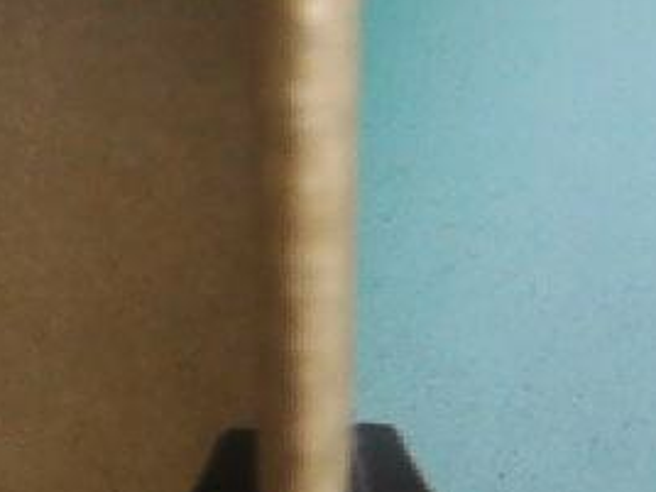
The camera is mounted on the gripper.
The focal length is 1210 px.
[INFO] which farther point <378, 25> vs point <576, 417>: point <378, 25>
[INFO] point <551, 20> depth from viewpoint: 511 mm
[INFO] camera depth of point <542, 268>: 455 mm
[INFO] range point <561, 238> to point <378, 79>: 100 mm
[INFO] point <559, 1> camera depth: 516 mm
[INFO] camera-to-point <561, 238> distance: 461 mm
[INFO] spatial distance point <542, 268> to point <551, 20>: 118 mm
